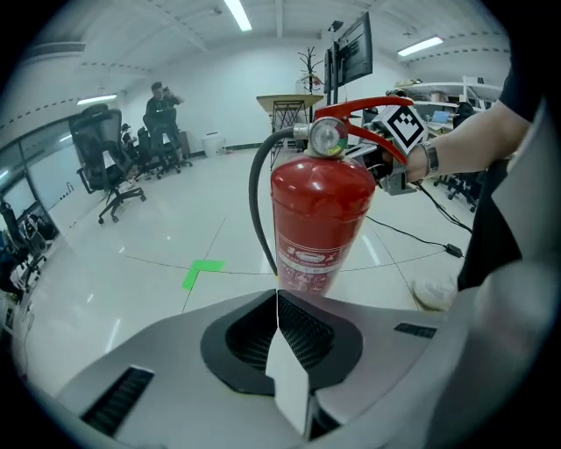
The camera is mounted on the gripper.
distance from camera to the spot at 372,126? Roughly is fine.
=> 7 in
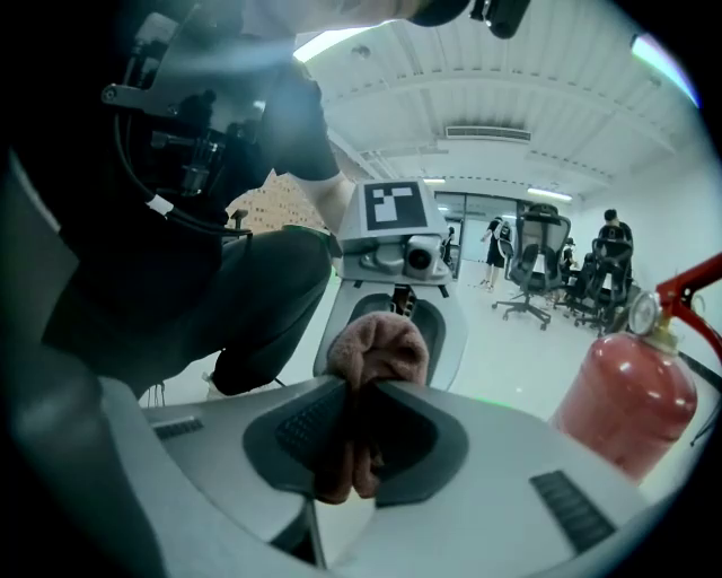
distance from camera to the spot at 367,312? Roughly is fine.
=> 6 in
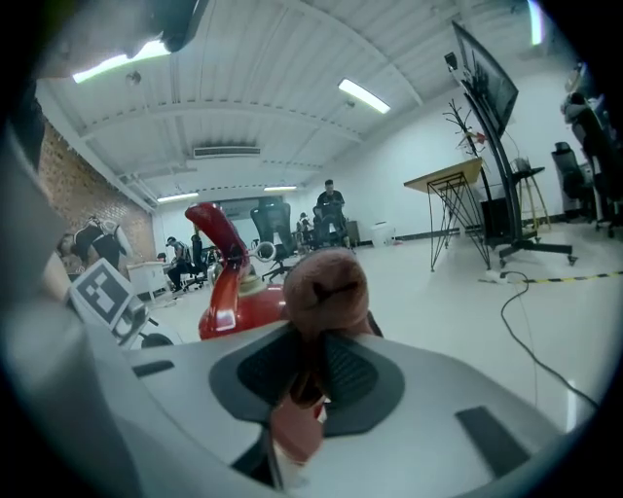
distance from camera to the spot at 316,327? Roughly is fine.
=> 4 in
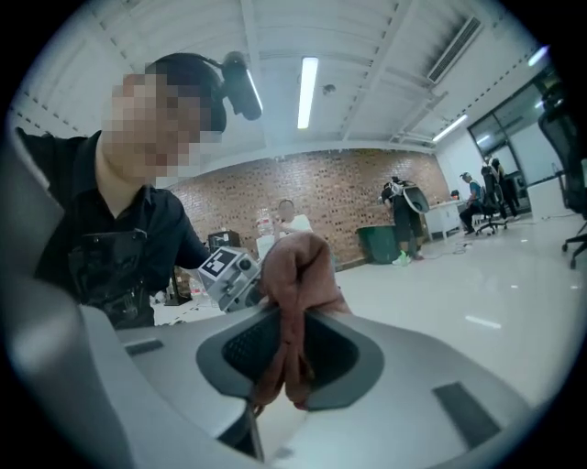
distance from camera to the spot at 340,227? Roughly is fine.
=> 97 in
